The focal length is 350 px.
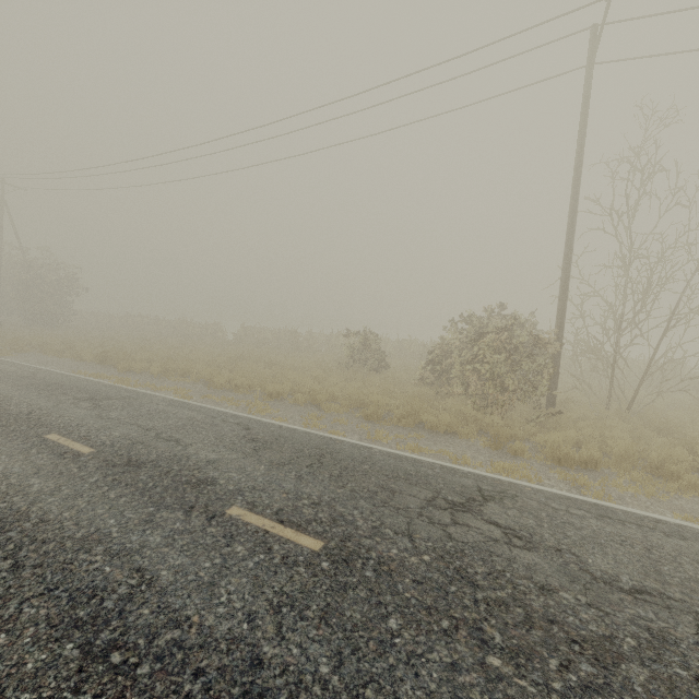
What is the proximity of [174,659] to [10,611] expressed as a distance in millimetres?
1727

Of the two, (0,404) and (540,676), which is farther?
(0,404)

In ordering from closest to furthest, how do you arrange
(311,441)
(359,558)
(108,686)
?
1. (108,686)
2. (359,558)
3. (311,441)

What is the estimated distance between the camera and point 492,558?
4.21 metres

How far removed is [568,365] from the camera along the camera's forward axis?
19.9m

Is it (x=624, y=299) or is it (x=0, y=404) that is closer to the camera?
(x=0, y=404)

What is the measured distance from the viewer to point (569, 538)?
4.73m

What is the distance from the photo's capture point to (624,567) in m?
4.21

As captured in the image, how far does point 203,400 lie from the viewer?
11266 millimetres

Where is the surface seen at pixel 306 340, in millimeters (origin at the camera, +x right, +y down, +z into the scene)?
(-2988, -643, 24203)

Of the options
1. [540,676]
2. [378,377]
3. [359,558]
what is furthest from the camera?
[378,377]

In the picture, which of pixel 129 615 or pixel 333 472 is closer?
pixel 129 615

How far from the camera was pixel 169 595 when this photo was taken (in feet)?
11.2

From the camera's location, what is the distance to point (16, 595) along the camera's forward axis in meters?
3.36

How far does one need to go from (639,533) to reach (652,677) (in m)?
2.70

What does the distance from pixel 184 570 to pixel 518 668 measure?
330 centimetres

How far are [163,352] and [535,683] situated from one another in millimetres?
19595

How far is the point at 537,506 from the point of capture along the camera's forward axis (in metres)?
5.58

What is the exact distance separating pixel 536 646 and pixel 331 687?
185cm

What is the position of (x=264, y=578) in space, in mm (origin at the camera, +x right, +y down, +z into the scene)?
(-896, 2423, 3701)

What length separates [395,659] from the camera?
292cm

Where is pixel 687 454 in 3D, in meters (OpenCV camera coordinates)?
(7.44, 2.32, 7.69)
